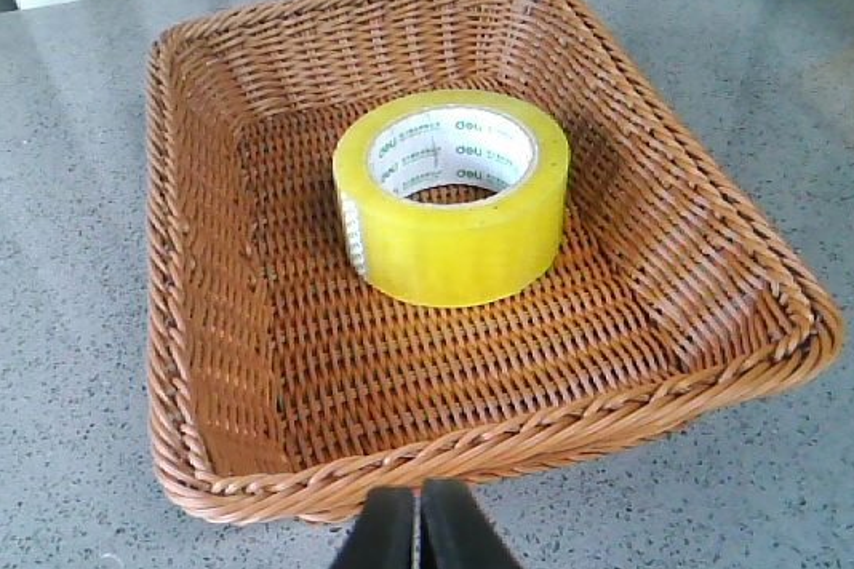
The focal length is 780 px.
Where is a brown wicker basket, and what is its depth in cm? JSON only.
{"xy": [307, 389], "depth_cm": 33.8}
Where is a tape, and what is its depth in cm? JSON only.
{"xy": [445, 256], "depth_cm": 34.0}
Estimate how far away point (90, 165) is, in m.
0.474
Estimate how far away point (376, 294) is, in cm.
37.5
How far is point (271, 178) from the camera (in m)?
0.438
